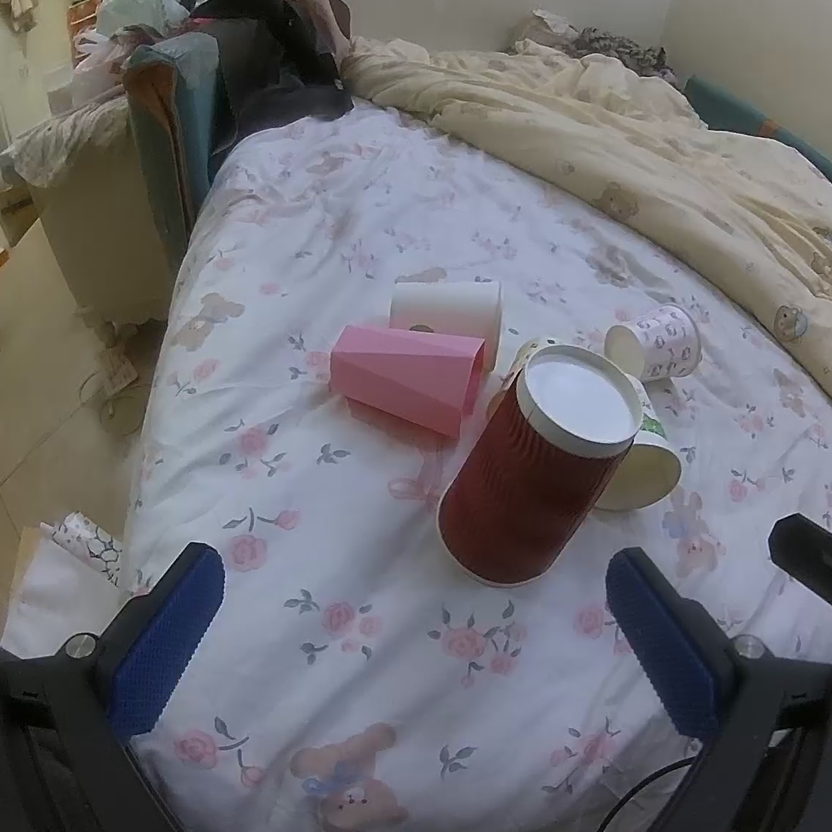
the red ribbed paper cup grip opening = 6.3 cm
the red ribbed paper cup depth = 18.0 cm
